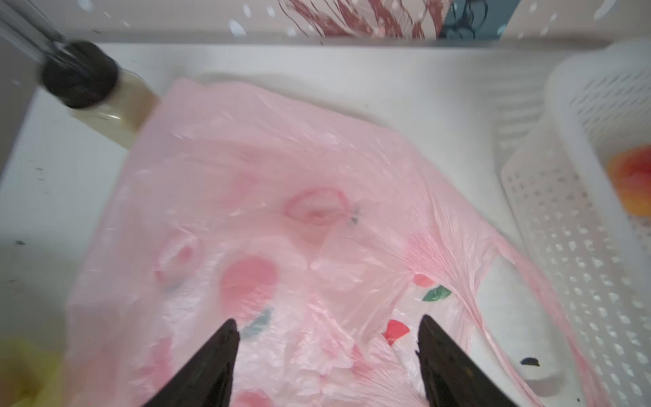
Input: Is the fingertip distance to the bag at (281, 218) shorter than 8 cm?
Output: nope
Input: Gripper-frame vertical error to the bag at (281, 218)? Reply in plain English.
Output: The up/down move of the end effector in its own frame that lines it up with the bag at (281, 218) is 1.3 in down.
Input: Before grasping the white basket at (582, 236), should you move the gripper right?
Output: yep
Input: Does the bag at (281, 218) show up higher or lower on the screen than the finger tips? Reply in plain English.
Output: The bag at (281, 218) is higher in the image.
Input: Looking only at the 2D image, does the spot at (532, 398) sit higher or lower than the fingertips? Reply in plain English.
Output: The spot at (532, 398) is lower in the 2D image.
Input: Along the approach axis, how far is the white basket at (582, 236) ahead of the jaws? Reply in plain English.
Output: The forward offset of the white basket at (582, 236) from the gripper's fingertips along the tool axis is 2.6 in.
